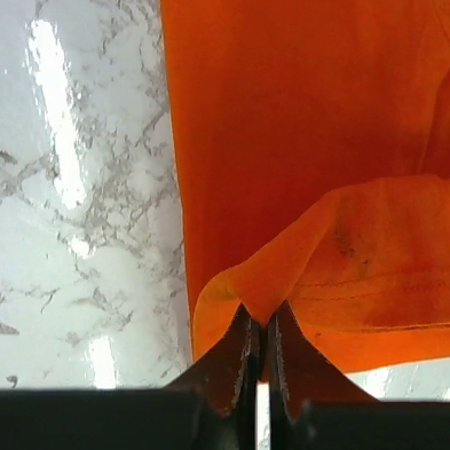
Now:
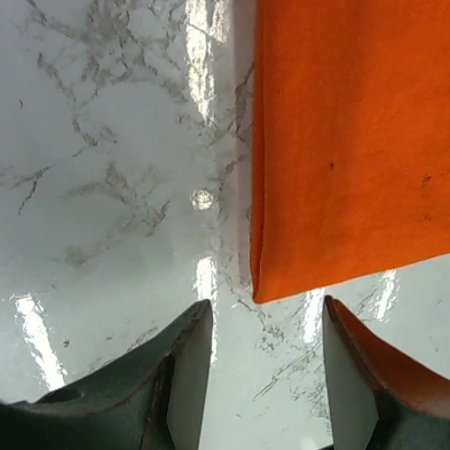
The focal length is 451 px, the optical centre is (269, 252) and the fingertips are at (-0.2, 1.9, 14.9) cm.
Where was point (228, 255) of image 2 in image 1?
[176, 349]
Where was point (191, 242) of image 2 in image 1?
[148, 337]
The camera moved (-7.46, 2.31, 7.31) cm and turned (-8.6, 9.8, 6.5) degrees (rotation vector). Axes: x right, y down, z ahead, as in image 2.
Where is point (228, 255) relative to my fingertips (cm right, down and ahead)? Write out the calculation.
Same point in image 1: (176, 349)
Lens distortion: small
Corrected for the turn = (176, 349) rotated by (8.6, -9.8, -6.5) degrees = (103, 297)
Parallax in x = 103 - 228 = -125 px
Pixels from centre = 103 - 269 = -166 px
Depth = (focal length * move right - pixels from centre * move ahead) / parallax = (451 * (-7.46) - (-166) * 7.31) / (-125) = (-3364.46 - (-1213.46)) / (-125) = -2151 / (-125) = 17.2 cm
Right of the camera = (x - centre x) * depth / focal length = (228 - 269) * 17.2 / 451 = -1.6 cm
Down from the camera = (y - centre y) * depth / focal length = (255 - 252) * 17.2 / 451 = 0.1 cm
Offset = (right, down, depth) - fingertips = (-1.6, 0.1, 17.2) - (-0.2, 1.9, 14.9) = (-1.4, -1.8, 2.3) cm
Would closing now pinch that exact spot? no
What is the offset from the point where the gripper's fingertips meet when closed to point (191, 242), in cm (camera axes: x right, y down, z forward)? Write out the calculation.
Same point in image 1: (148, 337)
Lens distortion: small
Corrected for the turn = (148, 337) rotated by (8.6, -9.8, -6.5) degrees = (71, 289)
Parallax in x = 71 - 191 = -120 px
Pixels from centre = 71 - 269 = -198 px
Depth = (focal length * move right - pixels from centre * move ahead) / parallax = (451 * (-7.46) - (-198) * 7.31) / (-120) = (-3364.46 - (-1447.38)) / (-120) = -1917.08 / (-120) = 16.0 cm
Right of the camera = (x - centre x) * depth / focal length = (191 - 269) * 16.0 / 451 = -2.8 cm
Down from the camera = (y - centre y) * depth / focal length = (242 - 252) * 16.0 / 451 = -0.4 cm
Offset = (right, down, depth) - fingertips = (-2.8, -0.4, 16.0) - (-0.2, 1.9, 14.9) = (-2.6, -2.3, 1.1) cm
Would closing now pinch that exact spot? no
